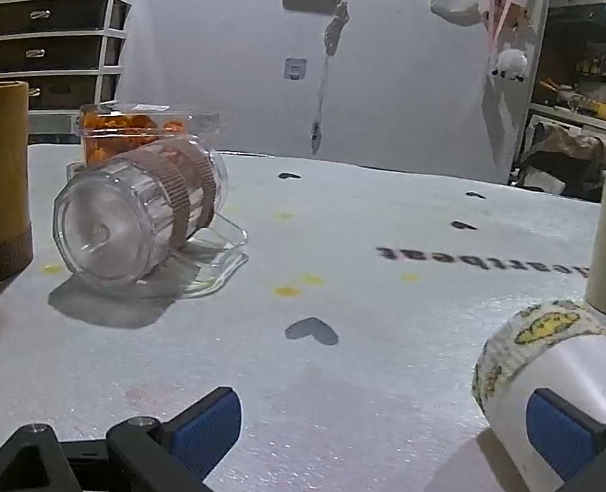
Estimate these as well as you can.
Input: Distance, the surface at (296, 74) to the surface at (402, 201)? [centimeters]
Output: 81.4
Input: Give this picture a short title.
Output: Containers on a Tabletop
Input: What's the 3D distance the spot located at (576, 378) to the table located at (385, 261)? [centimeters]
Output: 25.4
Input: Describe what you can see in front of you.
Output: A clear plastic container with a handle lies on its side on a white surface printed with hearts, with a white cylindrical object on the right and a pale wall and drawers behind.
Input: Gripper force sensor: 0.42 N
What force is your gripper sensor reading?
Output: 0.42 N
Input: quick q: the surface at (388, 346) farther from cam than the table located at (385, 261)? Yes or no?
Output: no
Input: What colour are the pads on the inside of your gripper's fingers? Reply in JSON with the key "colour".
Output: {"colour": "blue"}
